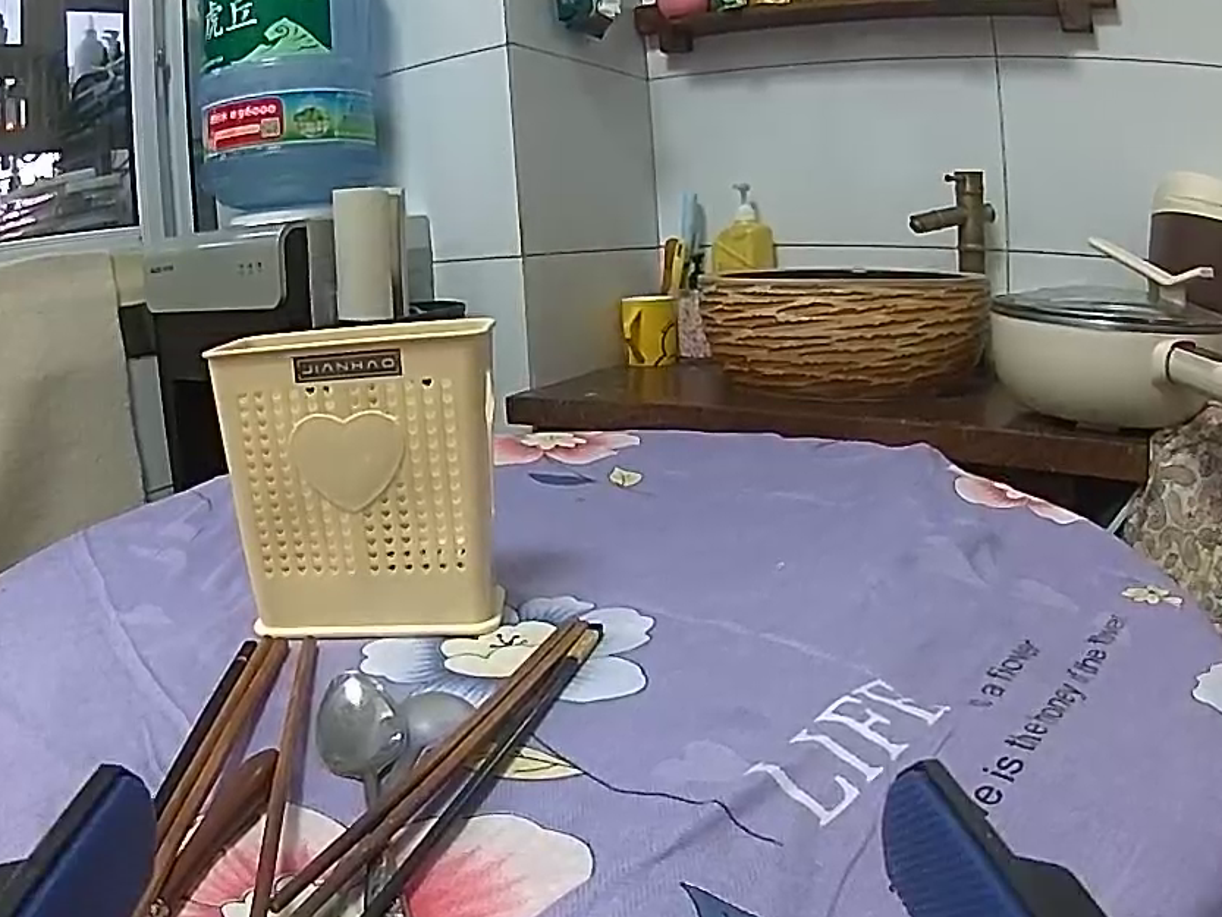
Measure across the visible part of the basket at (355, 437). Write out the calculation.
Physical span ≈ 13.3 cm
Opposite edges: (233, 489), (490, 474)
Span in pixels = √((490 - 233)² + (489 - 474)²) = 257 px
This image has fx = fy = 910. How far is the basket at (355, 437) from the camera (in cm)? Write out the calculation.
Distance = focal length · physical span / span in pixels = 910 · 13.3 / 257 = 47.1 cm
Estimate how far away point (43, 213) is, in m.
1.187
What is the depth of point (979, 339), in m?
0.991
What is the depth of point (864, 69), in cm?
121.0
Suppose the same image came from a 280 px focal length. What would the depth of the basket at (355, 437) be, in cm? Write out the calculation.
Distance = focal length · physical span / span in pixels = 280 · 13.3 / 257 = 14.5 cm
